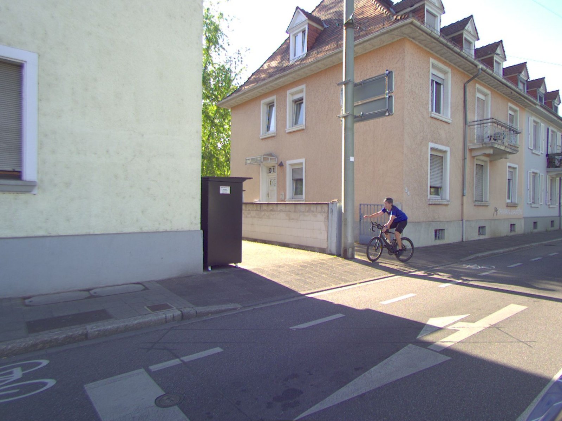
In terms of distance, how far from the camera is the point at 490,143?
14.7 metres

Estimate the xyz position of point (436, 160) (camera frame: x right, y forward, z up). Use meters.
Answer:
(6.22, 13.77, 1.94)

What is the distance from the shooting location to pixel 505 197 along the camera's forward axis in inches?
707

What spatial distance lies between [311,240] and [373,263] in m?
2.30

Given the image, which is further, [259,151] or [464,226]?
[259,151]

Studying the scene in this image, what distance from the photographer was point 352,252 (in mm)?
9554

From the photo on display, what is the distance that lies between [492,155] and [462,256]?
8526mm

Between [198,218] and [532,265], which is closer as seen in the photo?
[198,218]

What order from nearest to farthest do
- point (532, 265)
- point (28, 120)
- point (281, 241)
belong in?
1. point (28, 120)
2. point (532, 265)
3. point (281, 241)

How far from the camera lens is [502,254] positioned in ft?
37.5

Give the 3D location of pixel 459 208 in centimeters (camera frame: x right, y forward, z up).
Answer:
(759, 1468, 6)

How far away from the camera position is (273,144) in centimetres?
1779

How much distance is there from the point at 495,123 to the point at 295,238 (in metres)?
12.4

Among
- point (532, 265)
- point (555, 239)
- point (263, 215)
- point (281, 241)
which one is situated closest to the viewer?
point (532, 265)

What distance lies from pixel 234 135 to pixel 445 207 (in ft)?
40.4

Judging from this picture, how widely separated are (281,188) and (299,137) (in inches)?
103

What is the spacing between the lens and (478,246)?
500 inches

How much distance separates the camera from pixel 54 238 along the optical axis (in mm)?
5616

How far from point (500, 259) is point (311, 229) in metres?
5.80

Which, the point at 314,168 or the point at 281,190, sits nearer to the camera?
the point at 314,168

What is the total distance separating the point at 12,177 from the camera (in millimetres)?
5463

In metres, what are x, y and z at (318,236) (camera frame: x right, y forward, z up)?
(1.12, 10.48, -0.76)

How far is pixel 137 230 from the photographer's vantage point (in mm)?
6449
